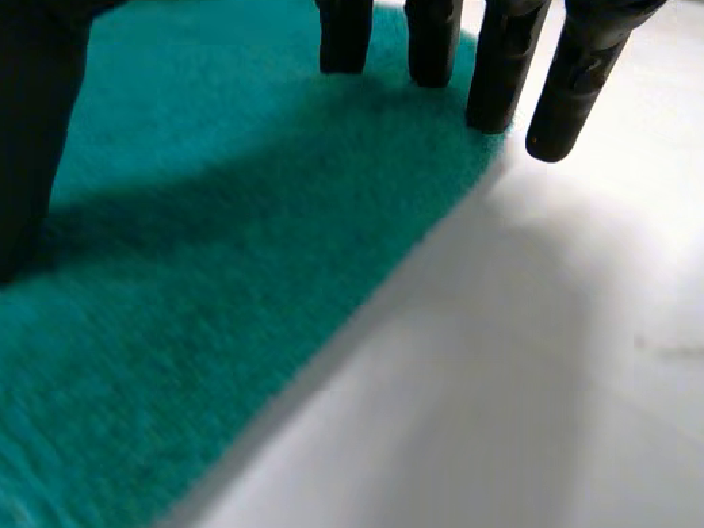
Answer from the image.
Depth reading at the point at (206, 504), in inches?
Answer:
4.1 inches
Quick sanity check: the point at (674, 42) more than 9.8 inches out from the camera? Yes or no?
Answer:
yes
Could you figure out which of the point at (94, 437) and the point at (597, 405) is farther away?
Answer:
the point at (597, 405)
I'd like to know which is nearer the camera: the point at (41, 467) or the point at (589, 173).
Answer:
the point at (41, 467)
